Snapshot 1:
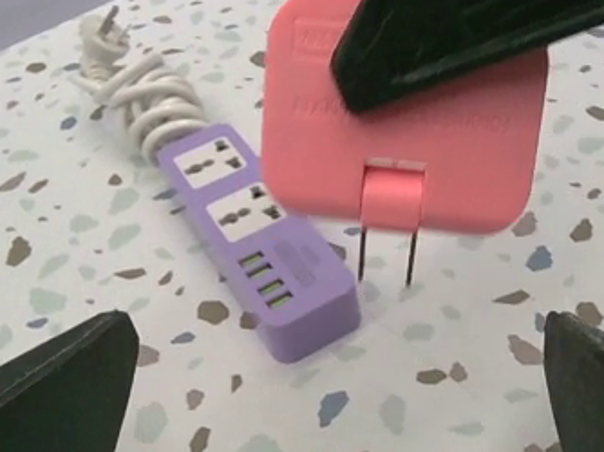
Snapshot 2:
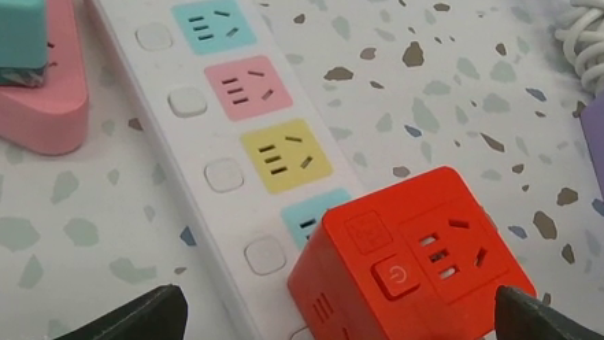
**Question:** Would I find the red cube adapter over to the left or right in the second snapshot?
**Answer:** Right

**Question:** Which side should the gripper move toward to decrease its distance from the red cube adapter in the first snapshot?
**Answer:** Right

